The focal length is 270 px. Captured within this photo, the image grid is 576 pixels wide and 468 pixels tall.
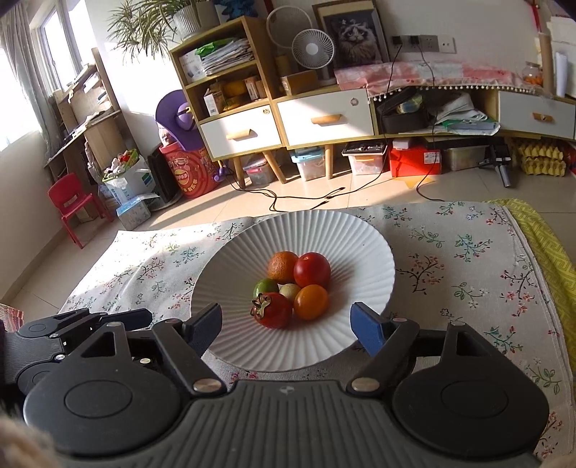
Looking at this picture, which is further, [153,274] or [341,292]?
[153,274]

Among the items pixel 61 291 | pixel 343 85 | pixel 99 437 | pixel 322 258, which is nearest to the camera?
pixel 99 437

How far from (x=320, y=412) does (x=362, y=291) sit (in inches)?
7.89

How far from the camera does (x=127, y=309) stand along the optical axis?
1.117ft

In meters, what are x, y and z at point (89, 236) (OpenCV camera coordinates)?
(-1.482, -0.065, 1.630)

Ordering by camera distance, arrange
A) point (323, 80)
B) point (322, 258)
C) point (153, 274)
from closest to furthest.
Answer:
point (322, 258) < point (153, 274) < point (323, 80)

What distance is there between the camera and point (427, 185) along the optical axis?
0.943 metres

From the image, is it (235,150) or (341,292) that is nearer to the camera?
(341,292)

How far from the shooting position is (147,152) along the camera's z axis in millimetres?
1625

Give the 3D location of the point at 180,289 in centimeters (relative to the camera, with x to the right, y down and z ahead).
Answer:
(-14.9, 6.3, 35.6)

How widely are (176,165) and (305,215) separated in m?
1.242

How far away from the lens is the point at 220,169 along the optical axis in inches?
51.64

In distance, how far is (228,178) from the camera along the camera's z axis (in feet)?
4.518

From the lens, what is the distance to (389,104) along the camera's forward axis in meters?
0.849

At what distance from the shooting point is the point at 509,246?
23.3 cm

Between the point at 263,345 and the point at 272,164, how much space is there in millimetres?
1084

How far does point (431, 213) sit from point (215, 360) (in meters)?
0.315

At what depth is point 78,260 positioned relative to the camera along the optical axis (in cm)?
137.9

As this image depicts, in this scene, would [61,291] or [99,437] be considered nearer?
[99,437]

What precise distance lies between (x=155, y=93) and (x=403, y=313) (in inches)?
67.41

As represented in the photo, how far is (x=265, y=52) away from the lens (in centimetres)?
89.9

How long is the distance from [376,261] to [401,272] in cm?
4.2

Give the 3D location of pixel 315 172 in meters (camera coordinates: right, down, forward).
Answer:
(0.134, -0.332, 1.192)
